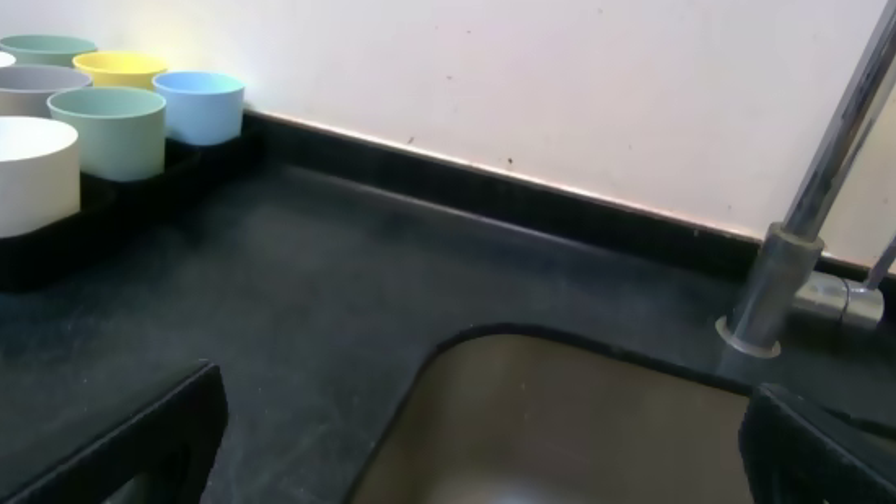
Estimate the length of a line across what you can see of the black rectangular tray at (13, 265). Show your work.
Actual size ≈ 4.9 cm
Edge pixels: (97, 178), (128, 237)
Apparent size = √((128 − 97)² + (237 − 178)²) = 67 px
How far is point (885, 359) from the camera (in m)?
0.417
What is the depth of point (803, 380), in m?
0.377
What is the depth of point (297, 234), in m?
0.439
